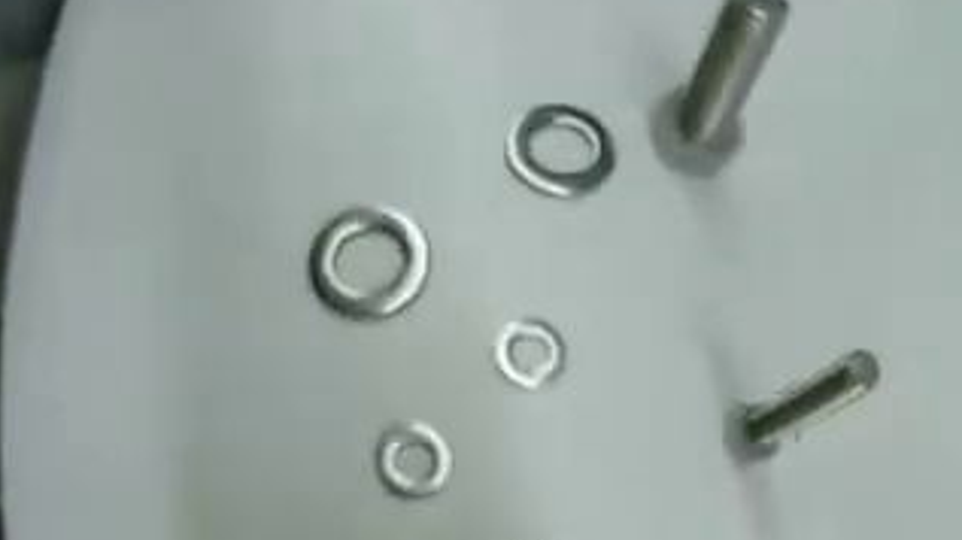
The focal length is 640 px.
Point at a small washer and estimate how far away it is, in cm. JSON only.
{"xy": [553, 116], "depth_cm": 21.0}
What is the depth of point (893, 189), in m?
0.205
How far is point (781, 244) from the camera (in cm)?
19.4
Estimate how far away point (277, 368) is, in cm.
17.5
